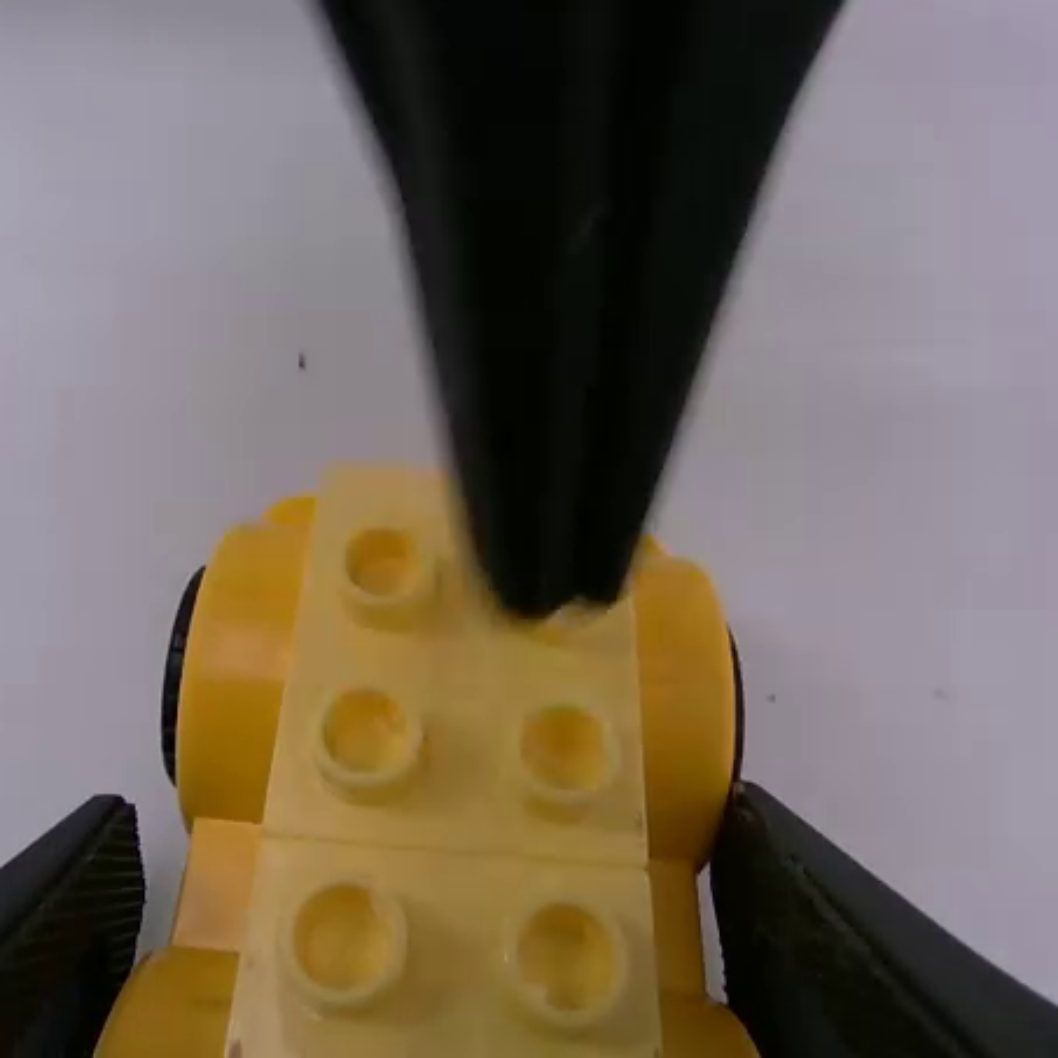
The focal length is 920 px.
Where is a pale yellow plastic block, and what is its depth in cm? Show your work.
Position in the image: (444, 725)
Edges: (296, 648), (636, 680)
Apparent size = sqrt((636 - 296)^2 + (680 - 648)^2) = 342 px
Actual size: about 3.0 cm
Depth = focal length * actual size / apparent size = 920 * 3.0 / 342 = 8.1 cm
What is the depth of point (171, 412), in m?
0.148
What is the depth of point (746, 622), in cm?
12.9
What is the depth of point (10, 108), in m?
0.196
